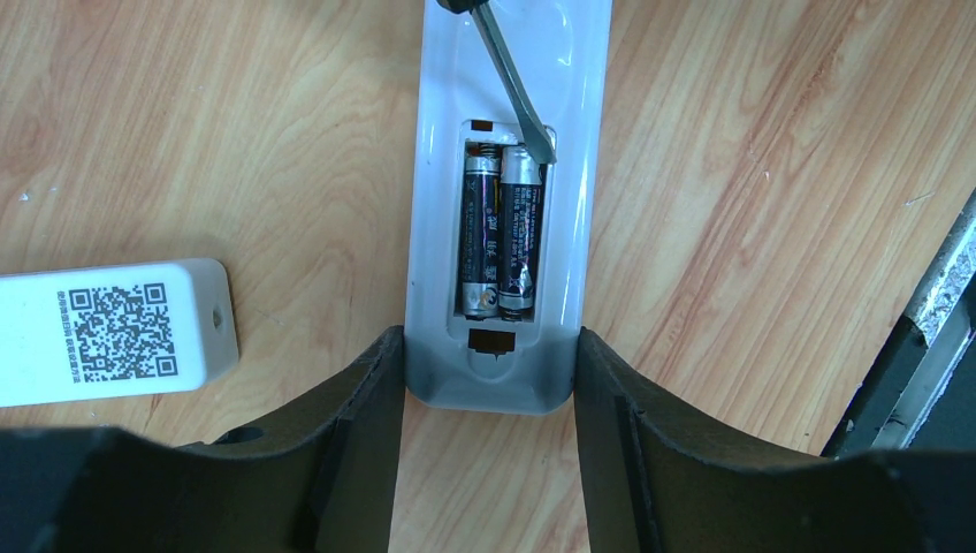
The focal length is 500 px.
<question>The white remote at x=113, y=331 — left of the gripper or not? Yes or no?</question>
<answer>Yes.</answer>
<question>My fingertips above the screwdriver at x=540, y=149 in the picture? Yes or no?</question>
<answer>No.</answer>
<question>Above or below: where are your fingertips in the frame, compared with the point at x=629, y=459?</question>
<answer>In the frame, the fingertips are above the point at x=629, y=459.</answer>
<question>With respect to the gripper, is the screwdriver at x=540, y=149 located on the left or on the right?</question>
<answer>Looks like right.</answer>
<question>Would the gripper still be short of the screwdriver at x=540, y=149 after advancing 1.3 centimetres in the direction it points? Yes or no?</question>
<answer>Yes.</answer>
